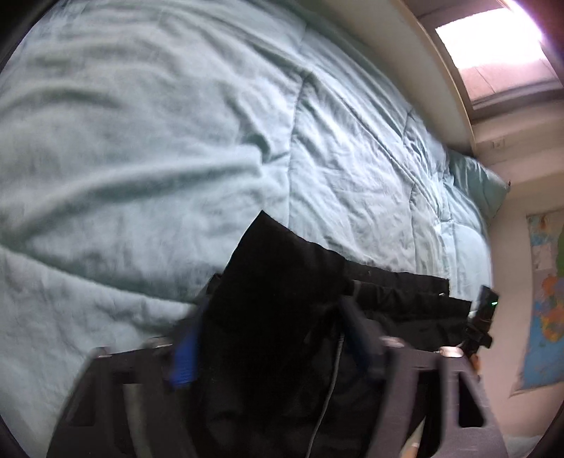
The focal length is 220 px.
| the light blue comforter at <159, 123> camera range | 146 millimeters |
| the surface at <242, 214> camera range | 194 millimeters |
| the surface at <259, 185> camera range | 213 millimeters |
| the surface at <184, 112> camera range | 161 millimeters |
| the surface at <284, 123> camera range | 244 millimeters |
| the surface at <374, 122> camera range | 400 millimeters |
